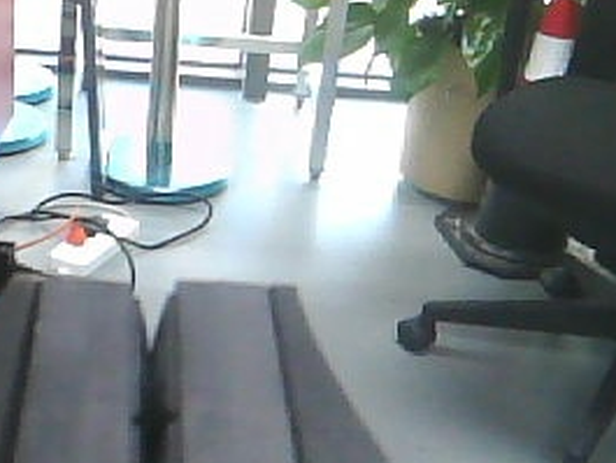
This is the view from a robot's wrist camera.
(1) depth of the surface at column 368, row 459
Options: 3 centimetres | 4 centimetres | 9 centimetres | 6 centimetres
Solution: 9 centimetres
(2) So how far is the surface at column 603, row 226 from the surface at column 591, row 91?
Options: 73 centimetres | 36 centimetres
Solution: 36 centimetres
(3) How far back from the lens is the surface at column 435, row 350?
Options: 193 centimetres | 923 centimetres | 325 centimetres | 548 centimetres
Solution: 193 centimetres
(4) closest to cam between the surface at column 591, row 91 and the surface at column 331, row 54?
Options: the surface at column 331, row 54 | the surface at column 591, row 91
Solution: the surface at column 591, row 91
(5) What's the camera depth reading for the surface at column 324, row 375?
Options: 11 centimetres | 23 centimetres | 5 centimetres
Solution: 11 centimetres
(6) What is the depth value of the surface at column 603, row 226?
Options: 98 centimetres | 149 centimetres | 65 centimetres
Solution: 149 centimetres
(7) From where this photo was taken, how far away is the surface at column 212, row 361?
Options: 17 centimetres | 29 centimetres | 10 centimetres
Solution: 10 centimetres
